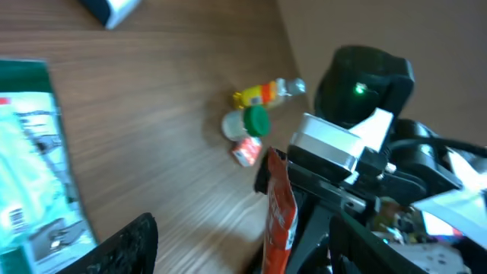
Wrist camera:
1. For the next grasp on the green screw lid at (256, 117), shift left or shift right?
right
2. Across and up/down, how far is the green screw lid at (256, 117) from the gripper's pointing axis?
right by 0.9 in, down by 4.4 in
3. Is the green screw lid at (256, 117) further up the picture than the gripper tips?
yes
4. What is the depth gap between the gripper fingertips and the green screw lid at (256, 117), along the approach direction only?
15.5 in
